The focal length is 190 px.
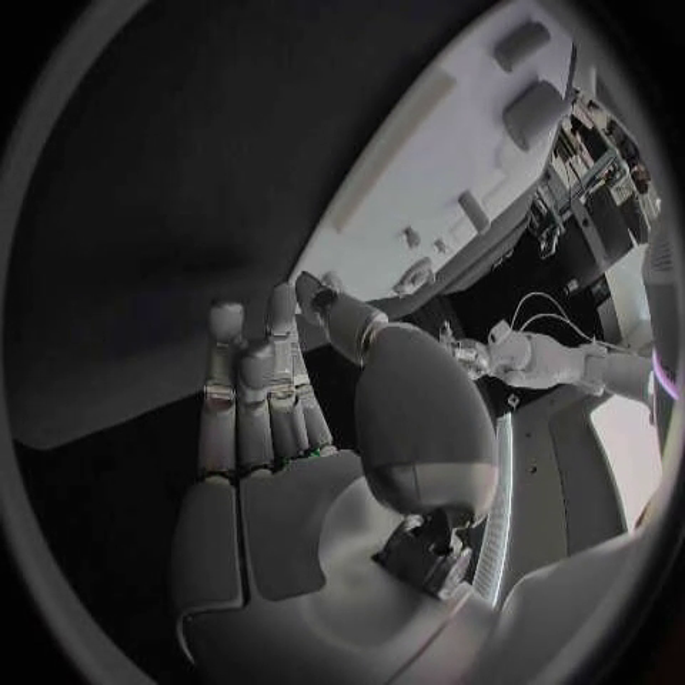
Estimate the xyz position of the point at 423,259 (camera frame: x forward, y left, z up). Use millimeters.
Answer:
(277, -137, 106)

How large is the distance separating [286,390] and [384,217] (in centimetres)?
12.3

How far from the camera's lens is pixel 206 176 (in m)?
0.07

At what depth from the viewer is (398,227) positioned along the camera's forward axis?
0.513ft

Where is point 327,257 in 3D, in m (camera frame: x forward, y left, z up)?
(0.159, 0.008, 0.058)

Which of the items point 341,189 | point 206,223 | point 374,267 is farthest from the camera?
point 374,267

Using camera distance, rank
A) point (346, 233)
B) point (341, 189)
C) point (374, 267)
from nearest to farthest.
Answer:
point (341, 189)
point (346, 233)
point (374, 267)

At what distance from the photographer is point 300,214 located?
0.12m

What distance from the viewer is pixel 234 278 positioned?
135 mm

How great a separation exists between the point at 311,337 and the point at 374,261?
0.17 m

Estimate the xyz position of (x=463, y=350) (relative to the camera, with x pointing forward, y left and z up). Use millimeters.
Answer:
(455, -342, -18)

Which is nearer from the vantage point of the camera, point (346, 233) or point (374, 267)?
point (346, 233)

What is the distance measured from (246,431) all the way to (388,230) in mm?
161

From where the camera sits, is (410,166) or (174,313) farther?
(174,313)

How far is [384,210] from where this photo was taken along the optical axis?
0.13m

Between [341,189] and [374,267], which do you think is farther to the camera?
[374,267]

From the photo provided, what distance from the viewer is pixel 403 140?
0.258 feet

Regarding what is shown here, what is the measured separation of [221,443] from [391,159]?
15.0cm

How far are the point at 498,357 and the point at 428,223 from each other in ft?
1.47

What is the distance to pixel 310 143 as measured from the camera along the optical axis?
0.08 meters

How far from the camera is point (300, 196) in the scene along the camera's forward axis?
0.349 ft

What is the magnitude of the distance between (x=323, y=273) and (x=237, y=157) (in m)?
0.11

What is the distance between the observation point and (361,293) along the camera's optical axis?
10.47 inches
